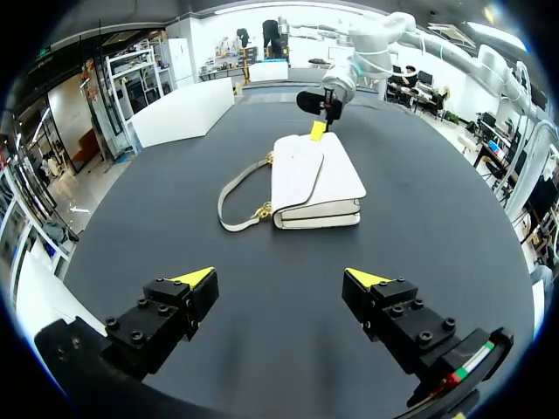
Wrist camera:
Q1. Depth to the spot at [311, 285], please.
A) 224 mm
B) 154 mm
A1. A) 224 mm

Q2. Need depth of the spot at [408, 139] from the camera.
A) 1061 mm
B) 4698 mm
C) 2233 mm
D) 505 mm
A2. D) 505 mm

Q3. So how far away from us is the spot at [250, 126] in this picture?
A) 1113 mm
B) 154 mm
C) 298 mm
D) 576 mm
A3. D) 576 mm

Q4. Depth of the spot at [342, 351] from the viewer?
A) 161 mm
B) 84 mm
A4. A) 161 mm

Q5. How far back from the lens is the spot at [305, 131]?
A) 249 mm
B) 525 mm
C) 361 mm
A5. B) 525 mm

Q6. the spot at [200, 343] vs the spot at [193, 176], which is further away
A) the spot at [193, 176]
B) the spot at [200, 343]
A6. A) the spot at [193, 176]

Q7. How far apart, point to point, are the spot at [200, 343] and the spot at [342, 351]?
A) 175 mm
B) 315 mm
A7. A) 175 mm

